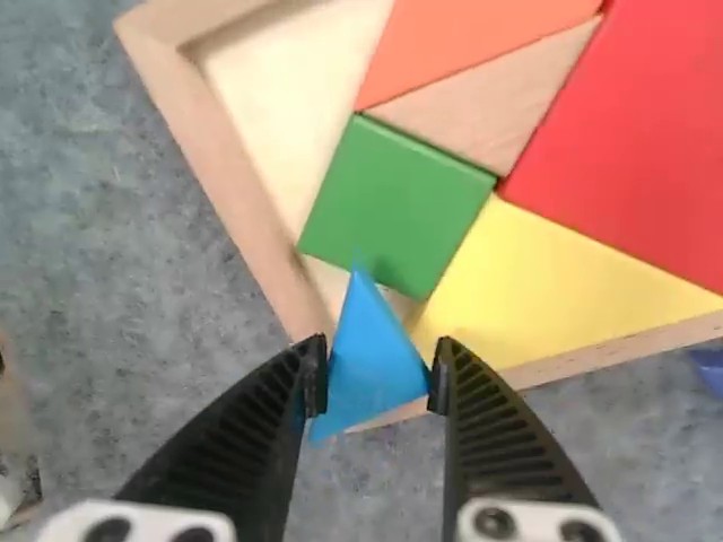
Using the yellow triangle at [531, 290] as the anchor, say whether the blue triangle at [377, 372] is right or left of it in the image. left
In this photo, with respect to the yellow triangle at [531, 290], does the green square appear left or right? left
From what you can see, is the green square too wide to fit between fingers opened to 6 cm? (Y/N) N
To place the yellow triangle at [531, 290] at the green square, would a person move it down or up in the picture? up
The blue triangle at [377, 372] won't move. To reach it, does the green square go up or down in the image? down
